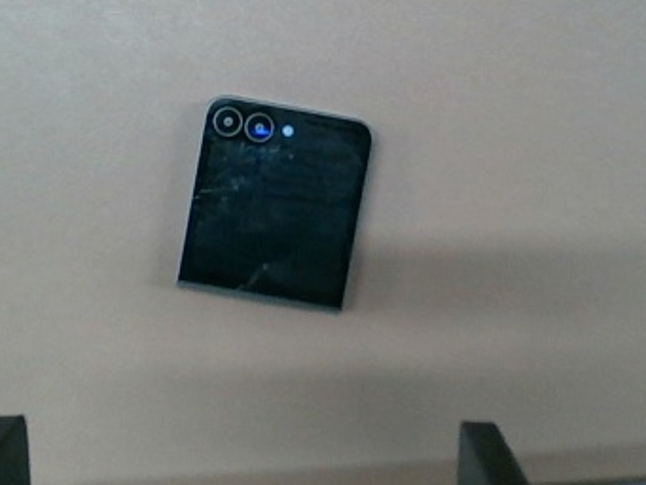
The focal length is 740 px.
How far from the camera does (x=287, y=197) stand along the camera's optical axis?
30.7 cm

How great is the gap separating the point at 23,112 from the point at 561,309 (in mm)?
250

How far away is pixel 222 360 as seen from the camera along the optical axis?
0.33m

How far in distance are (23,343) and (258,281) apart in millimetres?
108

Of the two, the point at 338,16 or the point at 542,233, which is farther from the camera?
the point at 542,233

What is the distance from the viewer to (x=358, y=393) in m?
0.33

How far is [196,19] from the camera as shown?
30.1 cm

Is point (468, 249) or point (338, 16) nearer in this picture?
point (338, 16)

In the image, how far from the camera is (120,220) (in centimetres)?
31.4

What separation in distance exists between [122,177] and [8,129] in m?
0.05

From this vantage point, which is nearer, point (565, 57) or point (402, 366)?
point (565, 57)

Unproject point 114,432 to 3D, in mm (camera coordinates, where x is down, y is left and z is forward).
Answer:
(84, 93, 331)

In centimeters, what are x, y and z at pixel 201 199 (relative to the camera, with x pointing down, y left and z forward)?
(-1.8, 5.1, 30.5)

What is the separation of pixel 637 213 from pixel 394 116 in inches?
4.56

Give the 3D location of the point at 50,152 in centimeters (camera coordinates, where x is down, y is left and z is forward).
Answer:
(-3.9, 11.7, 30.8)

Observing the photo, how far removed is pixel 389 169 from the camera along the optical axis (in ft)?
1.04

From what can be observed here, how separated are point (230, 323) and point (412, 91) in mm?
128

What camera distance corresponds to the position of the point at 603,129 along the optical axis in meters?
0.32

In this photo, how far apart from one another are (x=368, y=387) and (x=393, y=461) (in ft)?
0.12

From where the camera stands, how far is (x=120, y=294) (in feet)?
1.05

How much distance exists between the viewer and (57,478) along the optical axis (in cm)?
33.3
